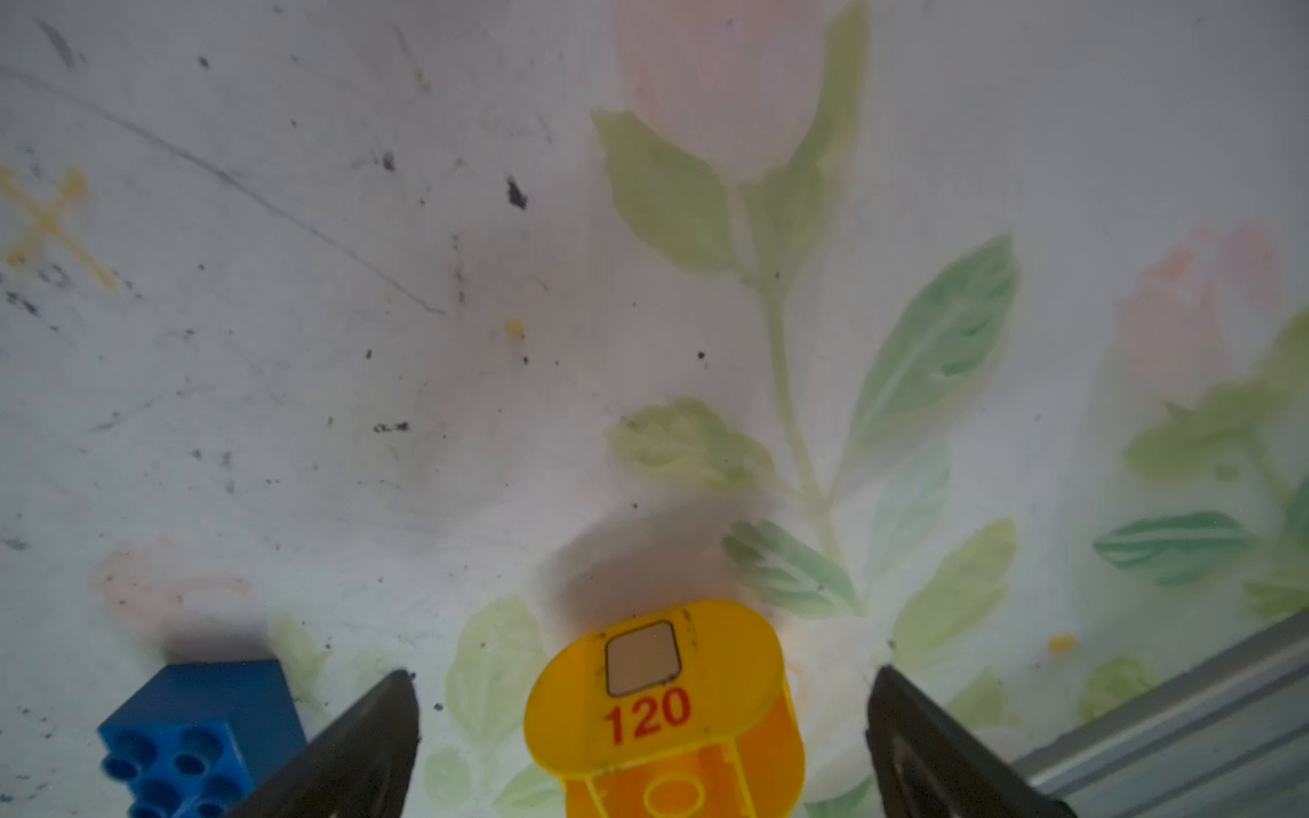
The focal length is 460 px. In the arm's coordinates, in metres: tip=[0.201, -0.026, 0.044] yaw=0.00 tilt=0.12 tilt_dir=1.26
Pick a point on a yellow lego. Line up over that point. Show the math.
Yellow lego: pixel (661, 728)
Where the gripper would land: (641, 574)
Error right in the picture ≈ 0.003 m
Error up in the picture ≈ -0.010 m
Picture right, in the arm's axes = (cos(yaw), sin(yaw)) = (cos(0.00), sin(0.00)) = (1.000, 0.000)
Picture up, in the arm's axes = (-sin(yaw), cos(yaw)) = (0.000, 1.000)
Move = error right × picture right + error up × picture up = 0.003 × (1.000, 0.000) + (-0.010) × (0.000, 1.000) = (0.003, -0.010) m
Goal = tip + move = (0.201, -0.026) + (0.003, -0.010) = (0.204, -0.036) m
Distance to move = √(0.003² + (-0.010)²) = 0.010 m
Lined up already (within 0.02 m)? 0.010 < 0.02, so yes
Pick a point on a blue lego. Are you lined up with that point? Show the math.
Blue lego: pixel (206, 731)
Where the gripper would land: (641, 574)
Error right in the picture ≈ -0.111 m
Error up in the picture ≈ -0.028 m
Picture right, in the arm's axes = (cos(yaw), sin(yaw)) = (cos(0.00), sin(0.00)) = (1.000, 0.000)
Picture up, in the arm's axes = (-sin(yaw), cos(yaw)) = (0.000, 1.000)
Move = error right × picture right + error up × picture up = -0.111 × (1.000, 0.000) + (-0.028) × (0.000, 1.000) = (-0.111, -0.028) m
Goal = tip + move = (0.201, -0.026) + (-0.111, -0.028) = (0.090, -0.054) m
Distance to move = √((-0.111)² + (-0.028)²) = 0.114 m
Lined up (within 0.02 m)? 0.114 ≥ 0.02, so no
